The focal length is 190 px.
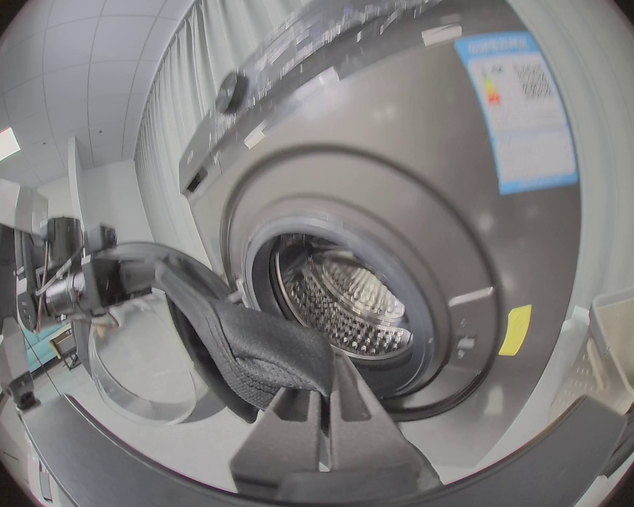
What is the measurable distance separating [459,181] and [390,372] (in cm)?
31.1

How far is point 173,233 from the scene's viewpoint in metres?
1.98

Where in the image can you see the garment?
[255, 339]

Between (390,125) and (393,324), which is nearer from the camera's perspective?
(390,125)

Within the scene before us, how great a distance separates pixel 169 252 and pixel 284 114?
319 millimetres

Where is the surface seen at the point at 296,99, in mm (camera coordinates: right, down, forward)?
(-21, -147, 148)

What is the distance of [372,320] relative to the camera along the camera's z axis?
0.58 metres

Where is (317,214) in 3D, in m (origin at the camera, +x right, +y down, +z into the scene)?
(0.000, -0.042, 0.199)

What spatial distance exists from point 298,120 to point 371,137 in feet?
0.25

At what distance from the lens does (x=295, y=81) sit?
0.14 metres

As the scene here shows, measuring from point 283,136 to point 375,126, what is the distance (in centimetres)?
9.7

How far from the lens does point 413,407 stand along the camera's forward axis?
0.715 feet

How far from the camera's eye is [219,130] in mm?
220

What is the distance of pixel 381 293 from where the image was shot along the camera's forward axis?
0.55m

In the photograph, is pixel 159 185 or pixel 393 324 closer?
pixel 393 324

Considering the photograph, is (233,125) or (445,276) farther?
(233,125)

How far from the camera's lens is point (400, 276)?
6.54 inches

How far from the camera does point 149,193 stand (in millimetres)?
2393
